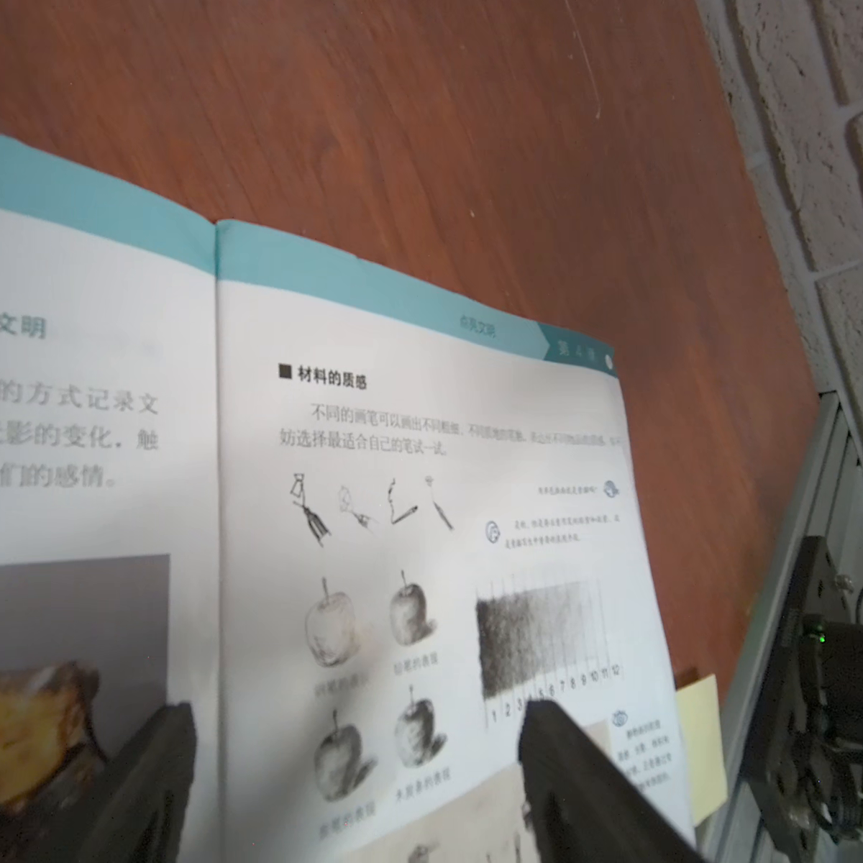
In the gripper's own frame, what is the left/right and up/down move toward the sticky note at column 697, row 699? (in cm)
Right 14.9 cm, down 11.0 cm.
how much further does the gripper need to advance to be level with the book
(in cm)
Roughly 1.9 cm.
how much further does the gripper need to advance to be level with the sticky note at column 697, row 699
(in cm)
Roughly 8.2 cm.
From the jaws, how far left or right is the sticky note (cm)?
Right 14.9 cm.
